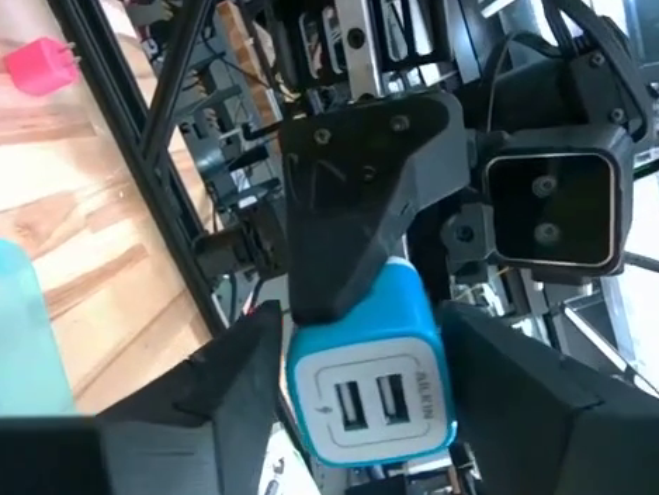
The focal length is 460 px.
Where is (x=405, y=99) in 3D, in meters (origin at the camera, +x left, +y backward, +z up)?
(-0.022, -0.136, 0.044)

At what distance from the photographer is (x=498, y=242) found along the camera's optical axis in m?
0.179

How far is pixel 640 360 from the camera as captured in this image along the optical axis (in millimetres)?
3957

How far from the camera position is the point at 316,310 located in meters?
0.096

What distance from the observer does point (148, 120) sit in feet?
1.622

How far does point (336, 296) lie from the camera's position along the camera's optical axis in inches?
3.84

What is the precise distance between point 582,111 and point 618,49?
2.7cm

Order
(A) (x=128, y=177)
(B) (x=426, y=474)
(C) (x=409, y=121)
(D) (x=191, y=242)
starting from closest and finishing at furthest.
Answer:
(C) (x=409, y=121) → (A) (x=128, y=177) → (D) (x=191, y=242) → (B) (x=426, y=474)

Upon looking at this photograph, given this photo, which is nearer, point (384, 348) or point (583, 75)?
point (384, 348)

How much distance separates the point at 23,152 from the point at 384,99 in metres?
0.336

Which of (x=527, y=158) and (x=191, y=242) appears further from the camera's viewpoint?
(x=191, y=242)

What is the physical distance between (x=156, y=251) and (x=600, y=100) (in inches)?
17.09

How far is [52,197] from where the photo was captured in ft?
1.216

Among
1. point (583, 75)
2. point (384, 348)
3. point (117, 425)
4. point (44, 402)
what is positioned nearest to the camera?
point (117, 425)

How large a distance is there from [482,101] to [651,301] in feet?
14.499

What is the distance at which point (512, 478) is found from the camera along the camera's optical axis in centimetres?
7.6

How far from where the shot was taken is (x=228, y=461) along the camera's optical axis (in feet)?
0.210

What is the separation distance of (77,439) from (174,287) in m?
0.500

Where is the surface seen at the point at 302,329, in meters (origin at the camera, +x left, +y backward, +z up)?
(0.006, -0.097, -0.017)

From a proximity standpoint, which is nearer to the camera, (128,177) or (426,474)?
(128,177)

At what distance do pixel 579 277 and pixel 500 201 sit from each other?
0.044m

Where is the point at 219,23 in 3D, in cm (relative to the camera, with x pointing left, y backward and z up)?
(33.4, -138.9, 68.3)

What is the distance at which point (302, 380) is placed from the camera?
9.3 cm
